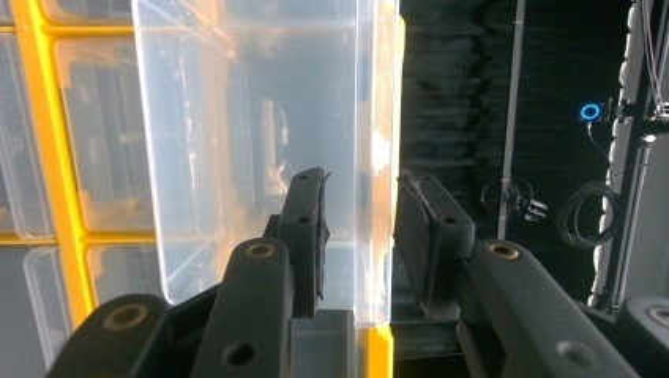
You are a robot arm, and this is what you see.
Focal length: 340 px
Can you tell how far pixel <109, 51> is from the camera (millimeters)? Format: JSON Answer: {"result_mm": 191}
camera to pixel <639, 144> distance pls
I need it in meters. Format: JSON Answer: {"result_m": 1.168}
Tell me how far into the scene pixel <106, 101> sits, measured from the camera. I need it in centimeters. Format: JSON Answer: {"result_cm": 19.7}
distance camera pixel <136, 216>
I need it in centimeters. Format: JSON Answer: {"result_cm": 21.1}
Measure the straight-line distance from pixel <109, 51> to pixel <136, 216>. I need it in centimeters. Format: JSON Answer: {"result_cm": 9.7}
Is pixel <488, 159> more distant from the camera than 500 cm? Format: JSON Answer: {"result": false}
